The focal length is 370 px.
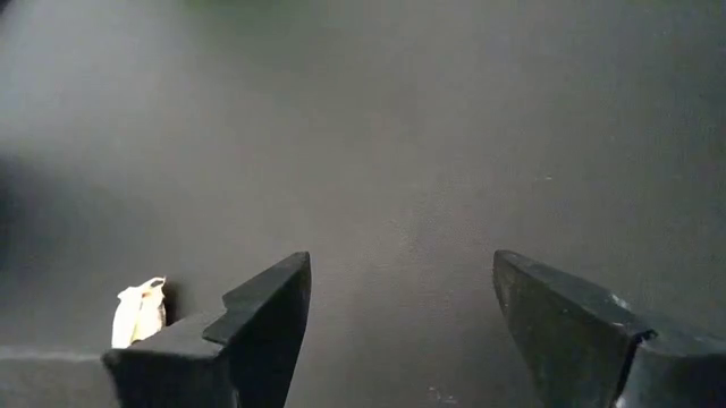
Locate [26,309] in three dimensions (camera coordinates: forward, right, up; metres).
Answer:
(0.181, -0.169, -0.051)

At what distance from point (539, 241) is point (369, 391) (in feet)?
0.296

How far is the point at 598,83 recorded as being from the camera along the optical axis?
166mm

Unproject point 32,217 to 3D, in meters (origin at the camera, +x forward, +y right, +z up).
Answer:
(0.199, -0.183, -0.005)

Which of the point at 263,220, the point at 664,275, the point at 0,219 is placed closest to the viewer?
the point at 664,275

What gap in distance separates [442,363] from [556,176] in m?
0.091

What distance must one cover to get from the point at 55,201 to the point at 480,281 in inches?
8.90

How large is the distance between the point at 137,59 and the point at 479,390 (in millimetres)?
257

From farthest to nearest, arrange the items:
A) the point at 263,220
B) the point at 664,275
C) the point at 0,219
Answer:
the point at 0,219 > the point at 263,220 > the point at 664,275

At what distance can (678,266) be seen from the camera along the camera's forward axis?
0.450 ft

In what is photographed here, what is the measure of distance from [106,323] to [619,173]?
9.41 inches

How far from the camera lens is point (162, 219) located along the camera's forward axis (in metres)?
0.184

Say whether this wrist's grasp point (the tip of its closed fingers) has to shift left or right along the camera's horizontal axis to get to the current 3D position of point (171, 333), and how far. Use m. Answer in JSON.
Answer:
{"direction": "left", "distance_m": 0.043}

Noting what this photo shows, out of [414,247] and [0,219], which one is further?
[0,219]

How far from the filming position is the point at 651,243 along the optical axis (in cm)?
14.1

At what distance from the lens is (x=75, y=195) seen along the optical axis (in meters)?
0.199

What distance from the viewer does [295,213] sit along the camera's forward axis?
0.564 feet

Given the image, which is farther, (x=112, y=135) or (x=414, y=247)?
(x=112, y=135)

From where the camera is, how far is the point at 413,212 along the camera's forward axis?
0.162 metres

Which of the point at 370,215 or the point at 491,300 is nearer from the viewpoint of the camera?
the point at 491,300

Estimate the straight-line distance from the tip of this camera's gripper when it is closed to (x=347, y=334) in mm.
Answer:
56

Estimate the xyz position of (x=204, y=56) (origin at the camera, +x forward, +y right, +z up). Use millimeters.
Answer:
(214, -95, 89)

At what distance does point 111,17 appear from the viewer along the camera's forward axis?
24.0cm

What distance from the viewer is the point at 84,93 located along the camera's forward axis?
0.730 feet

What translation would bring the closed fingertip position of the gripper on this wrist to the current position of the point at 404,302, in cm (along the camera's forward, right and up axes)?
(4.1, 0.6, -2.0)

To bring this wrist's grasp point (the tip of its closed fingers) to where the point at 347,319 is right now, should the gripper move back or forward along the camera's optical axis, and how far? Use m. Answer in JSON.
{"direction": "forward", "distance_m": 0.043}
